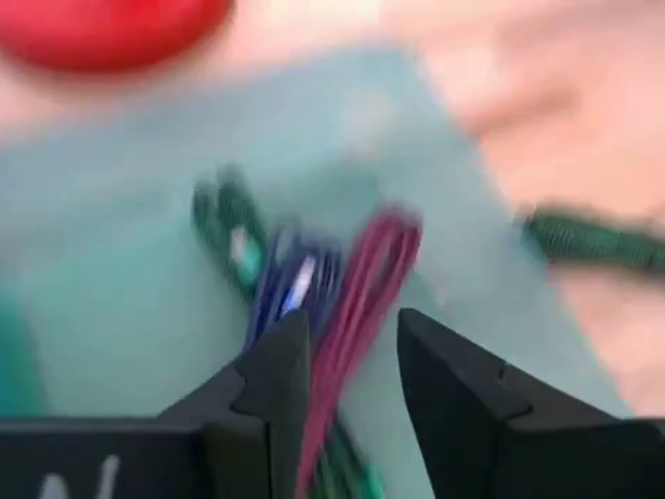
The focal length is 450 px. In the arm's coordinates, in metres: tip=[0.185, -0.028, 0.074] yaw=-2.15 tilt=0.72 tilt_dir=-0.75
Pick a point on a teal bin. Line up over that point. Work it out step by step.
Teal bin: pixel (64, 311)
Going straight down, the gripper lands at: (318, 363)
Gap right in the picture ~ -0.107 m
Gap up in the picture ~ 0.025 m
Picture right, in the arm's axes = (cos(yaw), sin(yaw)) = (cos(-2.15), sin(-2.15)) = (-0.547, -0.837)
Picture up, in the arm's axes = (-sin(yaw), cos(yaw)) = (0.837, -0.547)
Move = gap right * picture right + gap up * picture up = -0.107 * (-0.547, -0.837) + 0.025 * (0.837, -0.547) = (0.079, 0.076) m
New position = tip + move = (0.185, -0.028) + (0.079, 0.076) = (0.264, 0.048) m
Length of the move = sqrt(0.079**2 + 0.076**2) = 0.110 m
Lined up before moving (within 0.02 m)? 0.110 >= 0.02, so no
